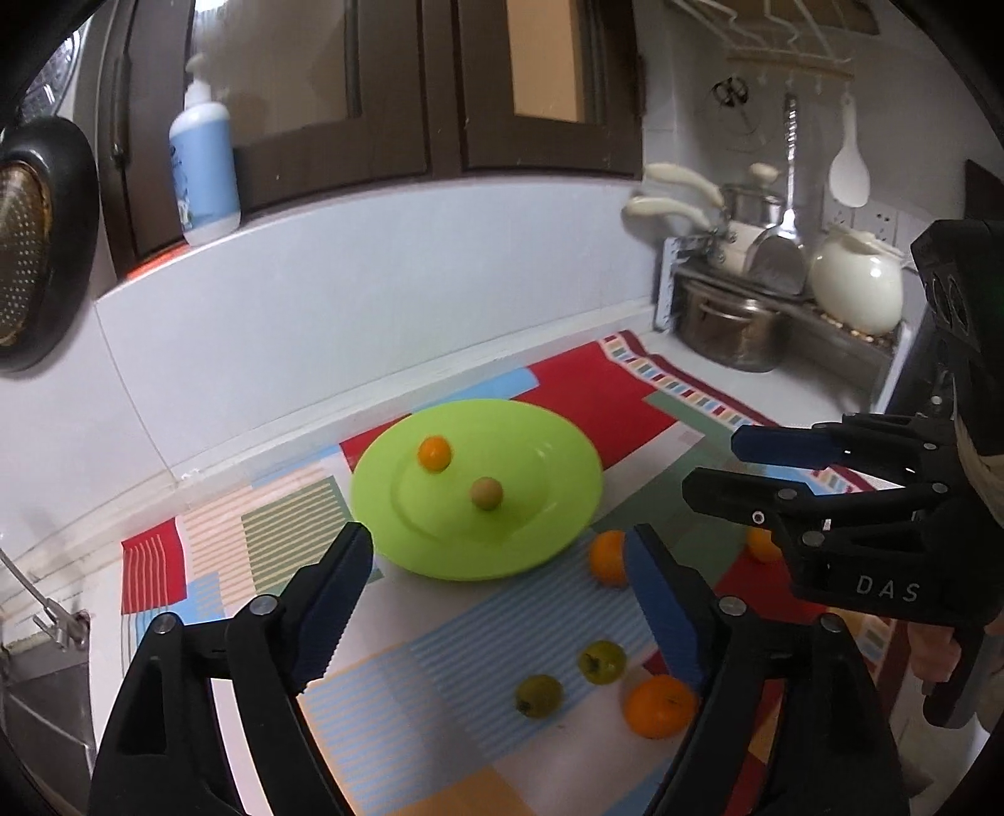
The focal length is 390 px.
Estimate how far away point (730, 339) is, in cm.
47.3
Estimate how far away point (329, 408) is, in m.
0.365
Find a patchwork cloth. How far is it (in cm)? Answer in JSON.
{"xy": [416, 726], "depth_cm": 17.5}
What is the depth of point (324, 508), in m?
0.318
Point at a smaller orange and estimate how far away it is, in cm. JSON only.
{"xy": [608, 545], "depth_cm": 24.3}
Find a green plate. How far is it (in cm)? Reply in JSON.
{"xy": [423, 520], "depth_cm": 30.3}
